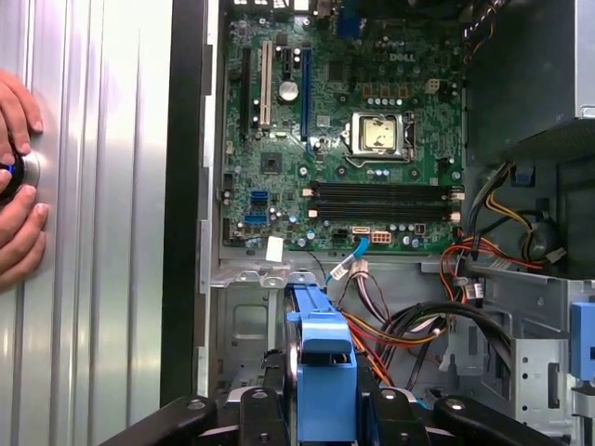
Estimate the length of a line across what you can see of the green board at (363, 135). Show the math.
Actual size ≈ 24.6 cm
Edges: (225, 130), (460, 139)
Size in the image = √((460 - 225)² + (139 - 130)²) = 235 px
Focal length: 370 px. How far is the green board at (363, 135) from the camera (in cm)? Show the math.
Distance from the camera = focal length · actual size / size in the image = 370 · 24.6 / 235 = 38.7 cm
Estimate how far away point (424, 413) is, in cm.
10.8
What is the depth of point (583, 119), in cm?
24.1
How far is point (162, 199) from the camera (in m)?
0.396
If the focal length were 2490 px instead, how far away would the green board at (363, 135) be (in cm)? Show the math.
Distance from the camera = focal length · actual size / size in the image = 2490 · 24.6 / 235 = 260.7 cm
